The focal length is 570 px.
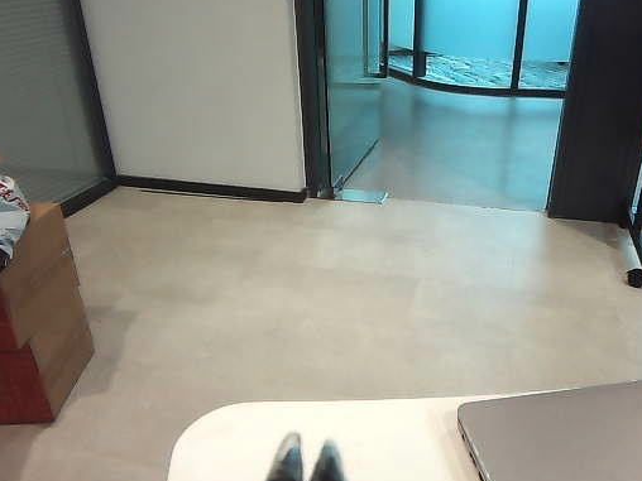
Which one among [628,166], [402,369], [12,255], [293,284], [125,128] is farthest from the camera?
[125,128]

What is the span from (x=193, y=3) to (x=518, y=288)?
5.559 feet

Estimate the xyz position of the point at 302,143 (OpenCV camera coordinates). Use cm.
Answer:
(-7.9, -42.6, 251.9)

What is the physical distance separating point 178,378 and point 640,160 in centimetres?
182.6

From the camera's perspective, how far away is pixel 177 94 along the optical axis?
101.88 inches

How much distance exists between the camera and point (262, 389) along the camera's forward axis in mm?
1493

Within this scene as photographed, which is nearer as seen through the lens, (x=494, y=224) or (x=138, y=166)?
(x=494, y=224)

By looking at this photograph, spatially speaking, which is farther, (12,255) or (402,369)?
(402,369)

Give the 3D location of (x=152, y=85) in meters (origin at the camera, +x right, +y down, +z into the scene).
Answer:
(-0.742, -0.688, 2.611)

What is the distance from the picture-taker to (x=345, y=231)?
7.592 feet

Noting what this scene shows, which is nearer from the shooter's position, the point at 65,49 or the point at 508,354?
the point at 508,354

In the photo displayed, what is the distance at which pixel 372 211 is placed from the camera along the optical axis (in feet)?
8.166

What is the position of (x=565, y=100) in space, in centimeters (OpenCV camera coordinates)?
(94.0, -54.0, 215.0)

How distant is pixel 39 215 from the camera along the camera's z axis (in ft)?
4.559

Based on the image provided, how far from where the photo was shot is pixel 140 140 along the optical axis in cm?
276.8

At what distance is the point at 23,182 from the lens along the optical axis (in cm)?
238.0

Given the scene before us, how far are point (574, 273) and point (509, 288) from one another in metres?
0.262

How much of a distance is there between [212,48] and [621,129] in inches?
65.44

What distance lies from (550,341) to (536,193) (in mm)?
1167

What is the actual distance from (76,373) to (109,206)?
1278 mm

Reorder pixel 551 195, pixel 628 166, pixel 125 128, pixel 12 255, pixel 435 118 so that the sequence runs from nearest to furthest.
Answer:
pixel 12 255, pixel 628 166, pixel 551 195, pixel 125 128, pixel 435 118

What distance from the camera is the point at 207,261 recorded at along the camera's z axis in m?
2.145

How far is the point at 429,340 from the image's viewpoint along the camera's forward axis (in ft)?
5.384
